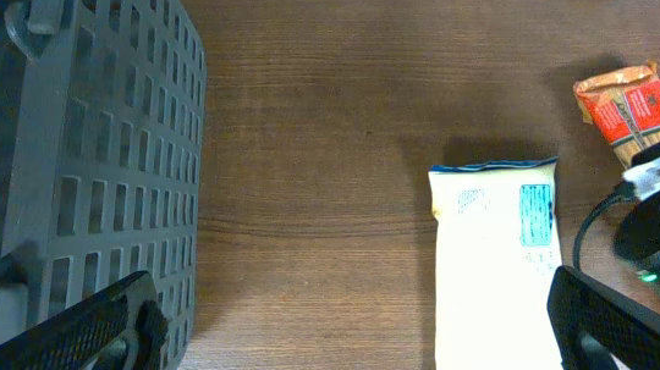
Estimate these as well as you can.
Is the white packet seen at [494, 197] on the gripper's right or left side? Aligning the TCP with the white packet seen at [494, 197] requires a shift to the right.
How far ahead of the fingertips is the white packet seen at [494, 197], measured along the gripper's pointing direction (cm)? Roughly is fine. In the gripper's forward direction, the gap from the tips to the white packet seen at [494, 197] measures 25 cm.
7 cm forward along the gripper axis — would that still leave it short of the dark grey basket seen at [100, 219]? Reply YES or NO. YES
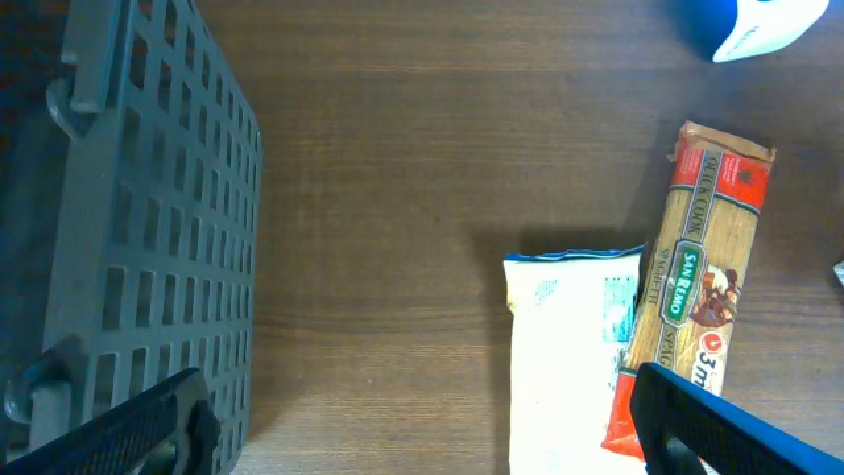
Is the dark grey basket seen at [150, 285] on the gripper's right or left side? Aligning the TCP with the dark grey basket seen at [150, 285] requires a shift to the left.
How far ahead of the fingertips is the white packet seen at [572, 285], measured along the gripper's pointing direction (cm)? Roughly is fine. In the gripper's forward direction, the gap from the tips to the white packet seen at [572, 285] measures 26 cm.
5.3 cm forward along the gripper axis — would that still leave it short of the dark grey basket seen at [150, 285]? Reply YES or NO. YES
